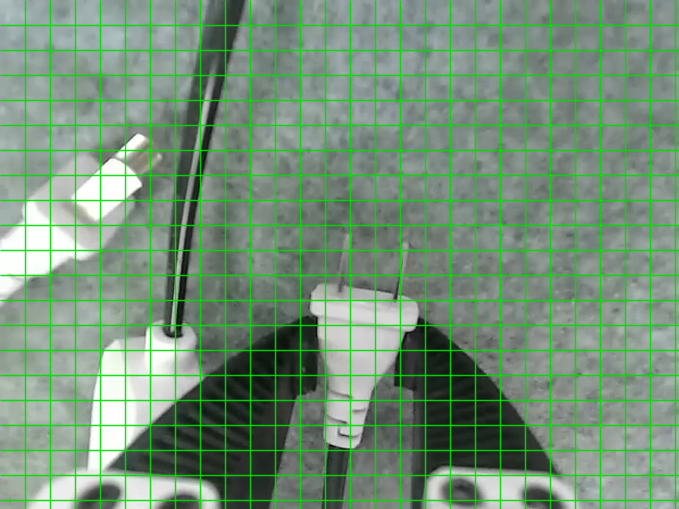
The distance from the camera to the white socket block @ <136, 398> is 0.120 m.
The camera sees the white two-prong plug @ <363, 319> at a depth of 0.118 m.
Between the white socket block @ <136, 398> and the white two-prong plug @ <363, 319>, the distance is 0.060 m.
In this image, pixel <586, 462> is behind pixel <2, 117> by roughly 0.045 m.
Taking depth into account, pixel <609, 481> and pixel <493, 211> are 0.102 m apart.
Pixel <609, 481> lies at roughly 0.156 m from the camera.
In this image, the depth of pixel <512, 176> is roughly 0.119 m.
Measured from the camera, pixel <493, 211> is 0.124 m away.
